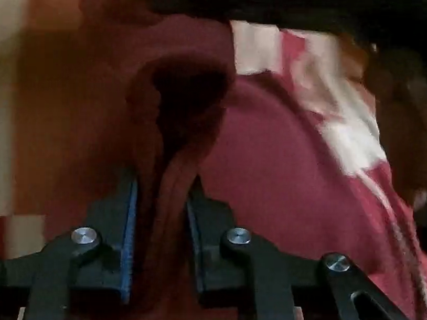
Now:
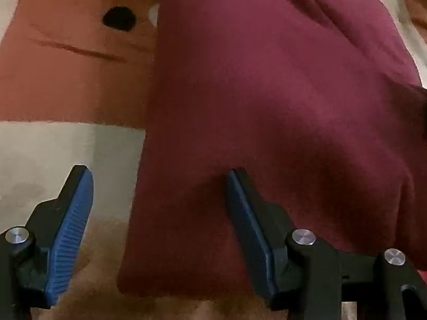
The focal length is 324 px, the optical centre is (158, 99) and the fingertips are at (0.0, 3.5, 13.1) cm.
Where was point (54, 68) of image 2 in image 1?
[66, 165]
